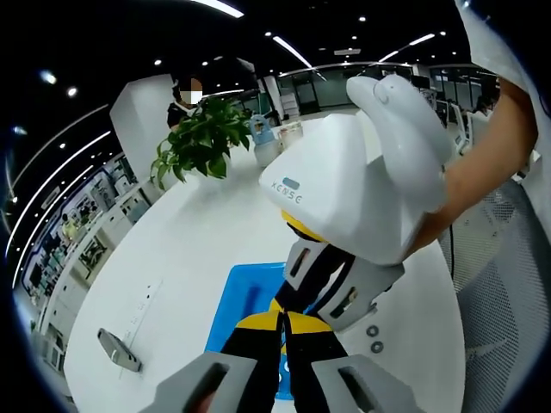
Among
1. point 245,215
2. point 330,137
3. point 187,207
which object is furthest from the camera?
point 187,207

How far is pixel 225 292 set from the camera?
221 mm

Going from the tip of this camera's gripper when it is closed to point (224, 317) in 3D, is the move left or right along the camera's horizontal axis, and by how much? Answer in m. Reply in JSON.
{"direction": "left", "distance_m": 0.081}

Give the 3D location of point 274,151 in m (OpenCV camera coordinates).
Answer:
(-0.035, -0.253, 0.621)

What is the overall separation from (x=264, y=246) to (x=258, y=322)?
0.851 ft

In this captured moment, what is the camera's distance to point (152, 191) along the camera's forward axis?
8.366ft

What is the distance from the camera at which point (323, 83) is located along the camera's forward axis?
4.227 m

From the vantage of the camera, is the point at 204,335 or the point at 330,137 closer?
the point at 330,137

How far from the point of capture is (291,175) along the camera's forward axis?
6.5 cm

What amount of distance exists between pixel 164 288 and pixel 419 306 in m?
0.477

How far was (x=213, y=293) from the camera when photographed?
0.286m

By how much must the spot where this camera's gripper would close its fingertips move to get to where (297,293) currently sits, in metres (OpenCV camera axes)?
(0.007, 0.001, 0.022)

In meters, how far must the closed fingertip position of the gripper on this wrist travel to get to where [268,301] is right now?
0.151

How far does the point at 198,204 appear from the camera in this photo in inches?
23.64

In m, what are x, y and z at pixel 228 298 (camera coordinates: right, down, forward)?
(-0.075, 0.106, 0.220)

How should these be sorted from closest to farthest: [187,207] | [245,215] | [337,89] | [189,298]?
1. [189,298]
2. [245,215]
3. [187,207]
4. [337,89]

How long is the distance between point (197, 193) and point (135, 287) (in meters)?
0.463

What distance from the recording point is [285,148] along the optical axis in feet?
1.997

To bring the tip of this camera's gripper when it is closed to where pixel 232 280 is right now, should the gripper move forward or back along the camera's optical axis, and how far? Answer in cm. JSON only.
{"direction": "forward", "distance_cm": 12.3}

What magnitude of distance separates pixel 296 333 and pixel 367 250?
55 mm

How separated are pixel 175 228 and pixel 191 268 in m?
0.239

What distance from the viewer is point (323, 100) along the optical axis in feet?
14.885

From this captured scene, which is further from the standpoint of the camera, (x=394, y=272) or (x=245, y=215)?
(x=245, y=215)

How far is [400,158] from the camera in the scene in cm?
4.4

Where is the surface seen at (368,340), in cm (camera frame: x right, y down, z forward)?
(10.3, 14.5, 16.6)

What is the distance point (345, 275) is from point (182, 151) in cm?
55.5

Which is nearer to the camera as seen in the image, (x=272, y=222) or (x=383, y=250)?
(x=383, y=250)
